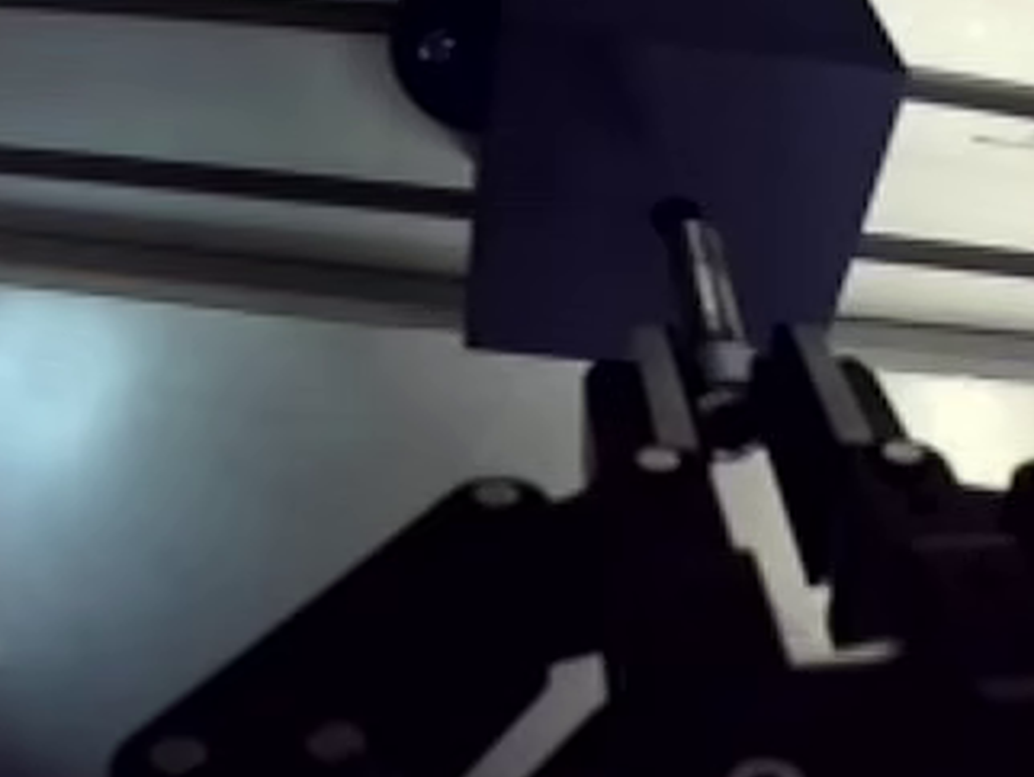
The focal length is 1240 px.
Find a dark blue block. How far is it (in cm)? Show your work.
Location: (698, 75)
Edge pixels: (488, 119), (885, 143)
Size in the image = sqrt((885 - 488)^2 + (143 - 119)^2) = 398 px
Actual size ≈ 7.4 cm
Depth = focal length * actual size / size in the image = 1240 * 7.4 / 398 = 23.1 cm
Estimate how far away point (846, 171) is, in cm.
22.4
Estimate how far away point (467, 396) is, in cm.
34.2
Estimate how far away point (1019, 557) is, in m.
0.108
